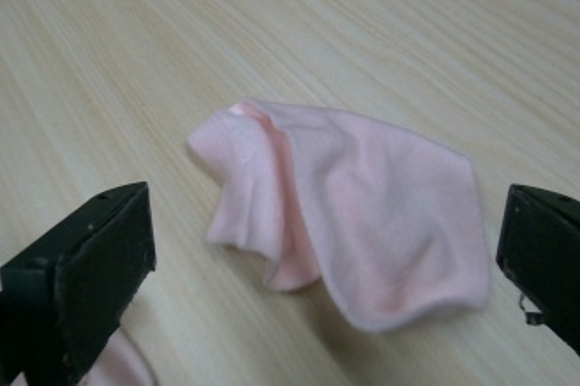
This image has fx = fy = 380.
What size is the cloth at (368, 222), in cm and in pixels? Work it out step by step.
Physical size ≈ 13.7 cm
Endpoints: (187, 139), (487, 277)
Apparent size = √((487 - 187)² + (277 - 139)²) = 330 px
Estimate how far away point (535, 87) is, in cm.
18.1
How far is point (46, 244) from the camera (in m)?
0.064
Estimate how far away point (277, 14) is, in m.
0.210
